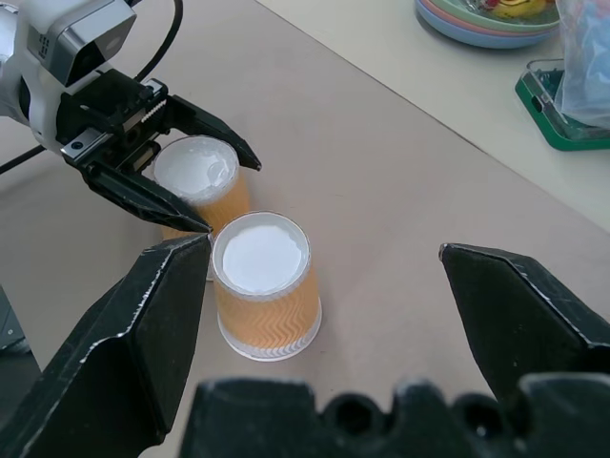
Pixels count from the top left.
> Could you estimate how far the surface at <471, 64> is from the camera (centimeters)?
Approx. 43.9 cm
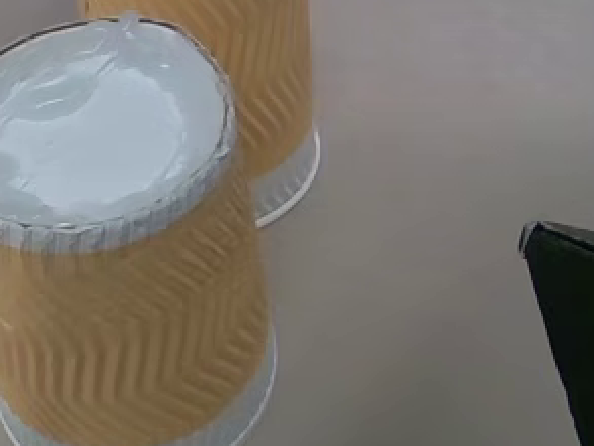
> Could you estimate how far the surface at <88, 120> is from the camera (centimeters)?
Approx. 13.2 cm
